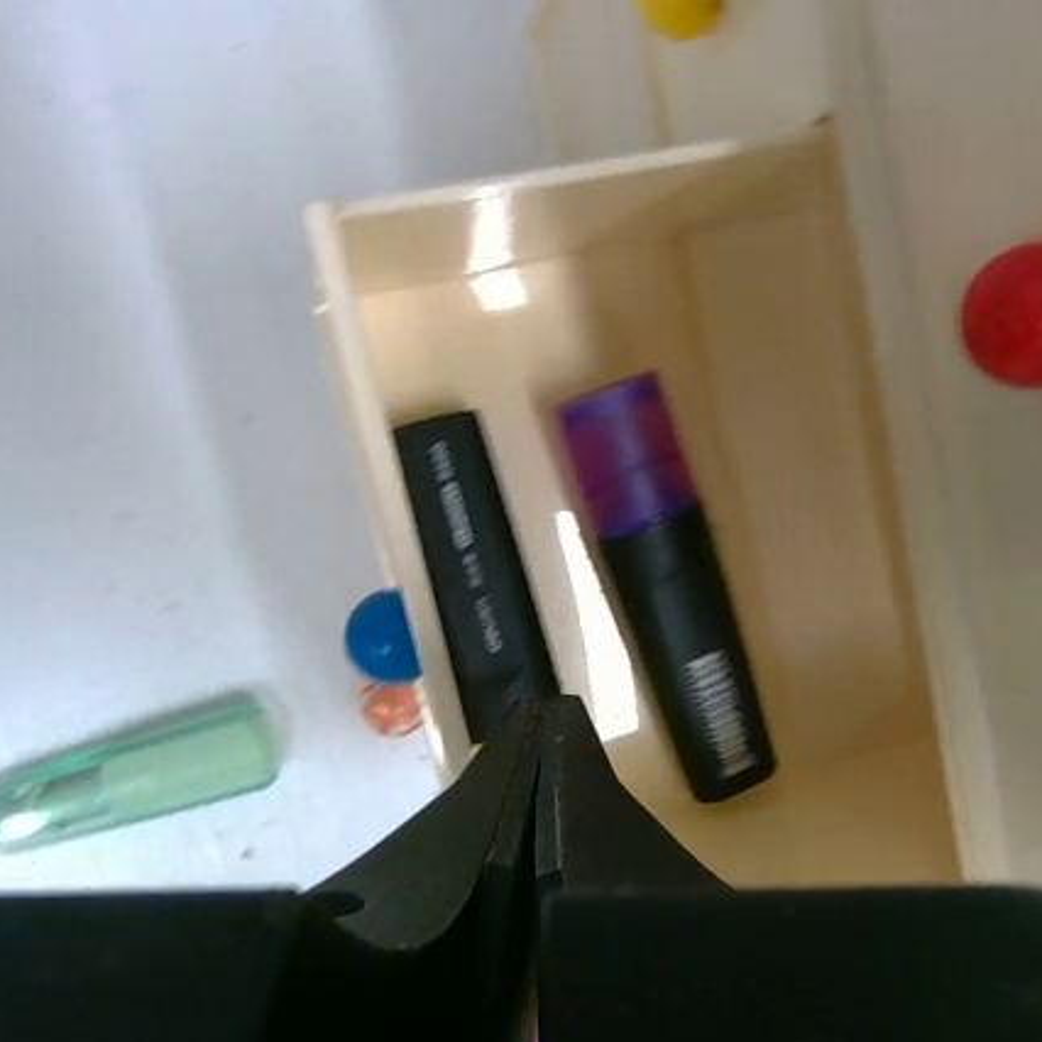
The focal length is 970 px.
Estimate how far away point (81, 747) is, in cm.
28.5
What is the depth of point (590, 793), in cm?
10.2
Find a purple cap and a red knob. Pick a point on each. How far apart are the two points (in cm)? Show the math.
Purple cap: pixel (620, 439), depth ≈ 21.7 cm
Red knob: pixel (1038, 304), depth ≈ 12.3 cm
Offset across the image ≈ 5.0 cm
Depth offset = 21.7 - 12.3 = 9.4 cm
Straight-line distance = √(offset across the image² + depth offset²) = √(5.0² + 9.4²) = 10.6 cm
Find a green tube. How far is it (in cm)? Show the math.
Position in the image: (214, 752)
Opposite edges: (111, 734), (136, 821)
Size in pixels = √((136 - 111)² + (821 - 734)²) = 91 px
Real size ≈ 2.7 cm
Depth = focal length × real size / size in pixels = 970 × 2.7 / 91 = 28.8 cm
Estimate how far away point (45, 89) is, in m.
0.261
